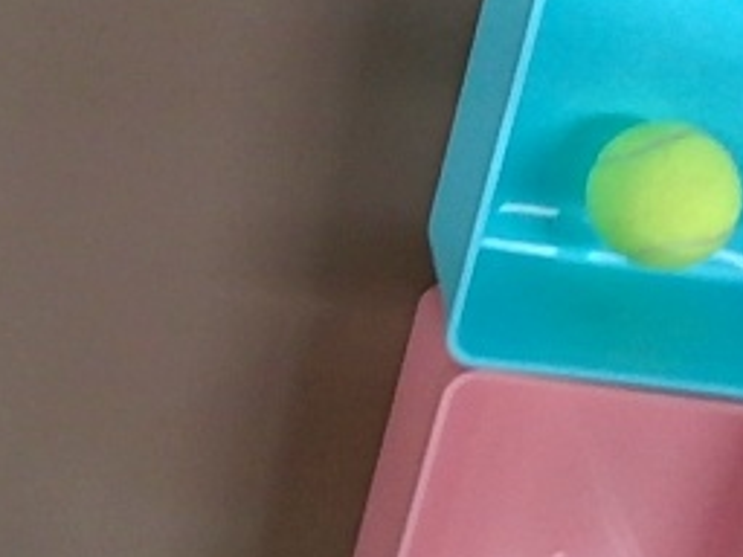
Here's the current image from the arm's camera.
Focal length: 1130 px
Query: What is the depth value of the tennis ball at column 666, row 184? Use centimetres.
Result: 47.7 centimetres
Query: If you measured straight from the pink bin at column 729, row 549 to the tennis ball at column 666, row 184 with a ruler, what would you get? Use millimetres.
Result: 269 millimetres
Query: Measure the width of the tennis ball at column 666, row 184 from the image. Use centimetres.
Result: 6.4 centimetres
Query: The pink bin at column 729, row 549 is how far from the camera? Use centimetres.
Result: 62.8 centimetres
